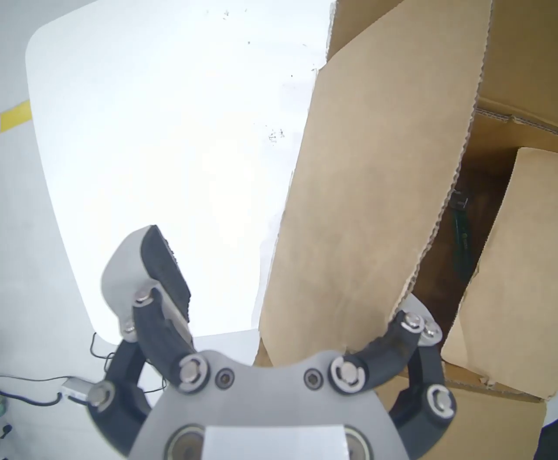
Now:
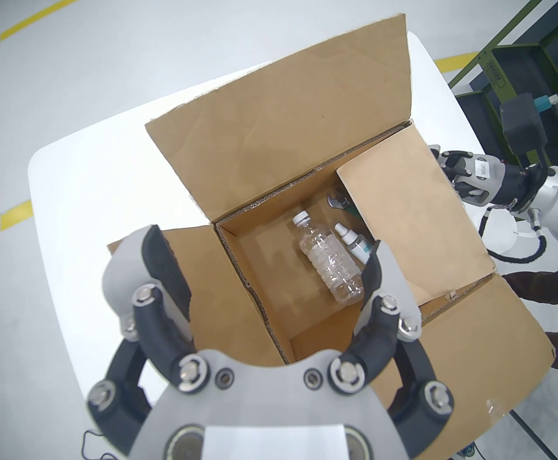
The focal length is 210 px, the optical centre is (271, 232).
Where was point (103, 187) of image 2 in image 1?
[115, 88]
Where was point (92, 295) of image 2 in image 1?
[102, 224]
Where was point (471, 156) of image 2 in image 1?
out of view
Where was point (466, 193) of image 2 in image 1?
out of view
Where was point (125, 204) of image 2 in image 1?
[142, 116]
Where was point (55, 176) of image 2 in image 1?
[56, 66]
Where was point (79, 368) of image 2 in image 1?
[88, 297]
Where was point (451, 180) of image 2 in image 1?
out of view
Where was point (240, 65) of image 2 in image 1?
out of view
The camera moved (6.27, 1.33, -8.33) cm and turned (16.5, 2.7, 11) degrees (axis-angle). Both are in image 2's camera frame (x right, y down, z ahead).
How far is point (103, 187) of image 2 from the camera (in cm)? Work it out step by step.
Same point in image 1: (115, 88)
Lens distortion: too large to triangulate
Depth ≈ 42.1 cm
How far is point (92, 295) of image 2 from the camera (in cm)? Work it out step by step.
Same point in image 1: (102, 224)
Lens distortion: too large to triangulate
Depth ≈ 39.7 cm
